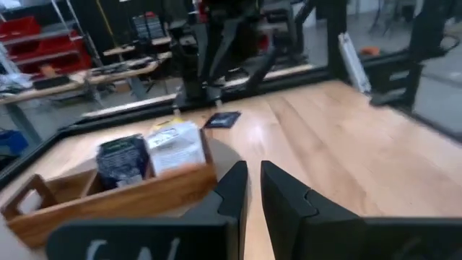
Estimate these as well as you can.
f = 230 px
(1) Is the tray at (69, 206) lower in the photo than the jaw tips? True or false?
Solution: True.
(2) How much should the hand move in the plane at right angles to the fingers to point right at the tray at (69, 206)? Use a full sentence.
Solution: The end effector points straight at the tray at (69, 206) after shifting 19.7 centimeters to the left and 11.4 centimeters down.
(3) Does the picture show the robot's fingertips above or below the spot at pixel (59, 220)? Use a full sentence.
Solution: In the picture, the robot's fingertips are above the spot at pixel (59, 220).
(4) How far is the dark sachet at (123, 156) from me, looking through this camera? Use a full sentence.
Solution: The estimated depth of the dark sachet at (123, 156) from the camera is 31.3 centimeters.
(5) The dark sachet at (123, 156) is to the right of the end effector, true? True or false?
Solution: False
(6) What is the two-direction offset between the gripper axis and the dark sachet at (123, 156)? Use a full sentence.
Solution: The in-plane displacement from the gripper axis to the dark sachet at (123, 156) amounts to 15.8 centimeters to the left and 8.2 centimeters down.
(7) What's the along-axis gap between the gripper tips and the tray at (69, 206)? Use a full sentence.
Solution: Along the tool axis, the tray at (69, 206) sits beyond the tool tip by 12.2 centimeters.
